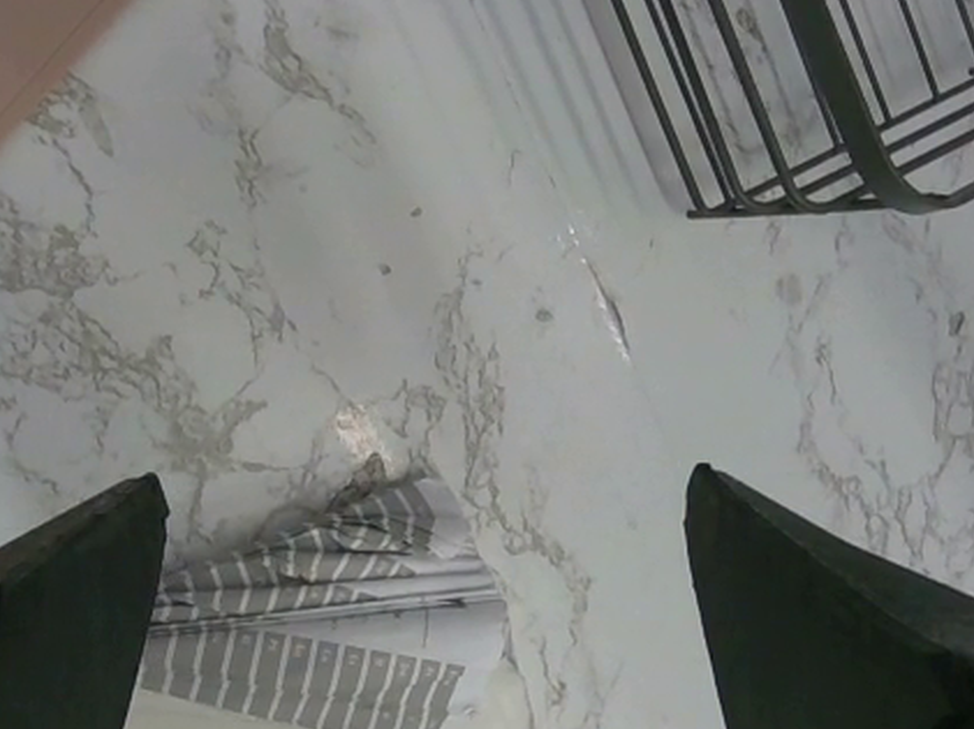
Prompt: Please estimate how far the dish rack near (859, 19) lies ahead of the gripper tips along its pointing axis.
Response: I'd say 0.28 m.

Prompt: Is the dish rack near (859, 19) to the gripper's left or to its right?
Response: right

